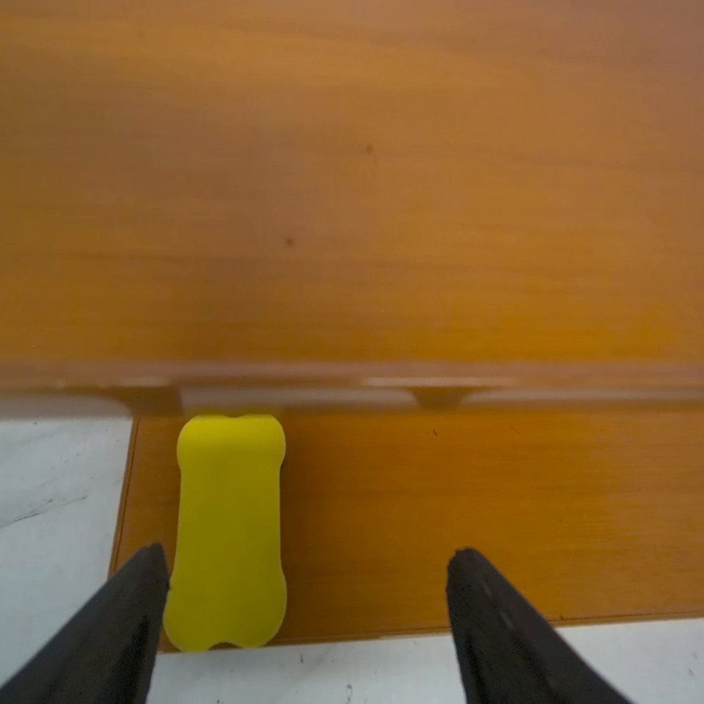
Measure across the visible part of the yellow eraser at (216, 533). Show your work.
True span ≈ 3.5 cm
Edge pixels: (177, 533), (280, 533)
Span in pixels = 280 − 177 = 103 px
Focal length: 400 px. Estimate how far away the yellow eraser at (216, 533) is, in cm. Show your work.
Depth = focal length × true span / span in pixels = 400 × 3.5 / 103 = 13.6 cm
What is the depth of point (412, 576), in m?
0.154
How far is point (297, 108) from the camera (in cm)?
5.6
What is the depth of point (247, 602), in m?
0.128
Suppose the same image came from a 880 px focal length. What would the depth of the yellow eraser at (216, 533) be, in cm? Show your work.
Depth = focal length × true span / span in pixels = 880 × 3.5 / 103 = 29.9 cm
